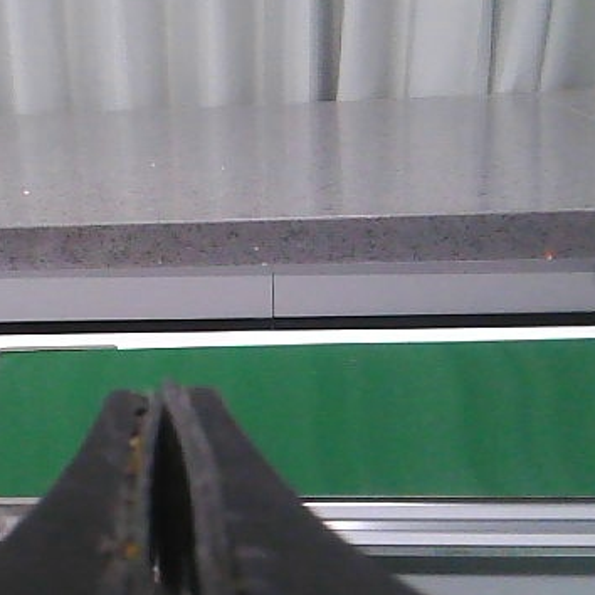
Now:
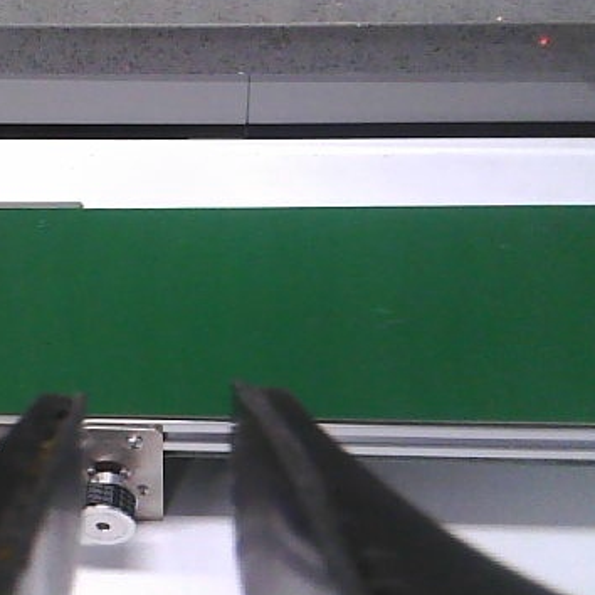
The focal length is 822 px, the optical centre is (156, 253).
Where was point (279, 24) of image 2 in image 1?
[297, 218]
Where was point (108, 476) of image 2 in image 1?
hidden
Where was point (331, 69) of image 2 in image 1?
[348, 260]
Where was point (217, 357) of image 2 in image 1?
hidden
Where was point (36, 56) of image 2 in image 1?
[76, 253]
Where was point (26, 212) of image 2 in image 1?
[62, 353]
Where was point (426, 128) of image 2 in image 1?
[445, 319]
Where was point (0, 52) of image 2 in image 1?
[45, 251]
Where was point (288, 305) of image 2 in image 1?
[318, 414]
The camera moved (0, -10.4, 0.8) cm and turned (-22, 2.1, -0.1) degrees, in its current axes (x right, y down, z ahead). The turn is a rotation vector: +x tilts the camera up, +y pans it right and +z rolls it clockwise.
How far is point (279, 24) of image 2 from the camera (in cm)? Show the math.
Same point in image 1: (297, 218)
Lens distortion: small
Corrected for the turn = (297, 218) rotated by (22, -2.1, 0.1) degrees = (278, -119)
Shift in y = -119 − 24 = -143 px
Pixels from centre = -119 − 253 = -372 px
Depth = (focal length × move down − pixels from centre × move ahead) ÷ shift = (822 × (-10.4) − (-372) × 0.8) ÷ (-143) = (-8548.8 − (-297.6)) ÷ (-143) = -8251.2 ÷ (-143) = 57.7 cm
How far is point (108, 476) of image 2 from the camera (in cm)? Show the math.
Same point in image 1: hidden, so can't triangulate
Estimated depth ≈ 36.3 cm
